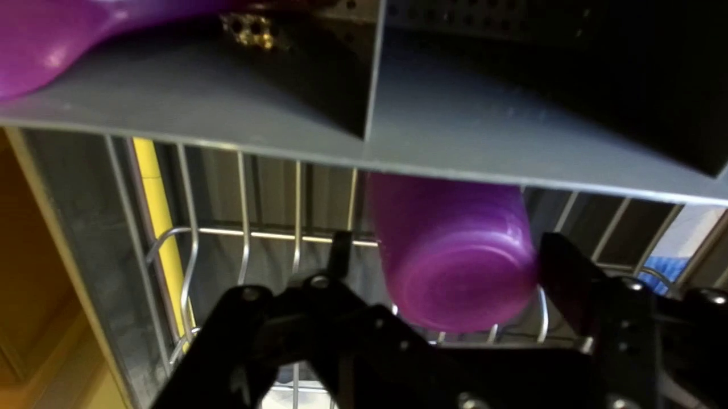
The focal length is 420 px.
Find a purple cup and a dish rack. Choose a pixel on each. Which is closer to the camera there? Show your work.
Purple cup: at (451, 225), depth ≈ 13.8 cm
Dish rack: at (281, 105), depth ≈ 11.5 cm
Compare the depths: 11.5 < 13.8
Closer to the camera: dish rack
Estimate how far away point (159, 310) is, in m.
0.245
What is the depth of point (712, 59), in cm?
11.4
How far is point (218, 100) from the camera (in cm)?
11.2
